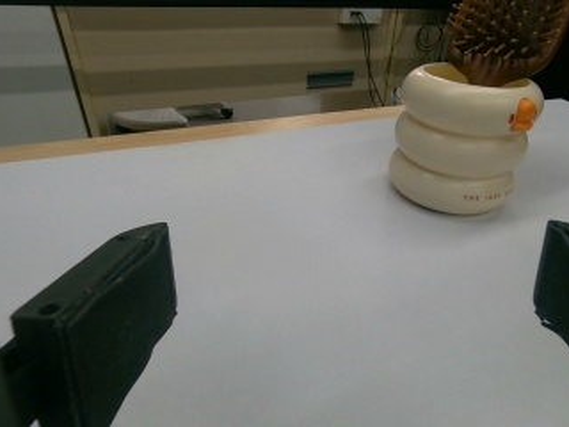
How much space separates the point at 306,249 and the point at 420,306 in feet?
0.272

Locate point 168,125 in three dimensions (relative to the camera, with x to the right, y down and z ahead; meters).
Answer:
(-0.555, -0.423, 1.888)

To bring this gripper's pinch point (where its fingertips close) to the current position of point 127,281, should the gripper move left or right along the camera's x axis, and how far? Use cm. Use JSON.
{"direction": "left", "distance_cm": 4.7}

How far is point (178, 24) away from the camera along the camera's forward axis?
1270 mm

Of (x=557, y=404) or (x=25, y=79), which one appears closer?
(x=557, y=404)

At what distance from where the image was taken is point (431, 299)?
22.4 cm

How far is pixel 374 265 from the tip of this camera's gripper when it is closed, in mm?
146

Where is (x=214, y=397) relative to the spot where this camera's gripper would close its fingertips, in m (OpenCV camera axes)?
(-0.050, 0.076, 0.063)

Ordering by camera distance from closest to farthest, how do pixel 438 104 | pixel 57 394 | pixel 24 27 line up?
pixel 57 394 < pixel 438 104 < pixel 24 27

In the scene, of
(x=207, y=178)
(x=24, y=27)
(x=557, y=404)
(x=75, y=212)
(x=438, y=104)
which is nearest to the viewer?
(x=557, y=404)

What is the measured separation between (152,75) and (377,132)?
1108 millimetres

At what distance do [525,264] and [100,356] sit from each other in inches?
10.60

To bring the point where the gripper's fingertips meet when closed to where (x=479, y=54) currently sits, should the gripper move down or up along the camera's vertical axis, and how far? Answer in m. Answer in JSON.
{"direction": "up", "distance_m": 0.127}

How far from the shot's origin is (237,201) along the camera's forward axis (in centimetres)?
31.3

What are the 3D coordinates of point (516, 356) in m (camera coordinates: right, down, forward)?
(0.120, 0.074, 0.190)

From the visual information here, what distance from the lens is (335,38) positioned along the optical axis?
147.8 centimetres

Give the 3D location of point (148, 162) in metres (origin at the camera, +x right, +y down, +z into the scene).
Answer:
(-0.125, -0.047, 0.367)

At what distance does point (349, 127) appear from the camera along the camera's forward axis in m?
0.459

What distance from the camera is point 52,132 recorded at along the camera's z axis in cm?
125.9

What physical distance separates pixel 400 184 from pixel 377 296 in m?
0.119

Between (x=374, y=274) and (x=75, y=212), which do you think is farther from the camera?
(x=75, y=212)

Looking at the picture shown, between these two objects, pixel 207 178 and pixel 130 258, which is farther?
pixel 207 178

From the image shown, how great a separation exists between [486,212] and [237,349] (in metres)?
0.224

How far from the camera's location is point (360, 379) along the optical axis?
18.1 cm

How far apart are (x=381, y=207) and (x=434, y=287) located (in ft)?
0.304

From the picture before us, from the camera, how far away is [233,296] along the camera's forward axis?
0.227 m

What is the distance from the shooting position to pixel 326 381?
0.592ft
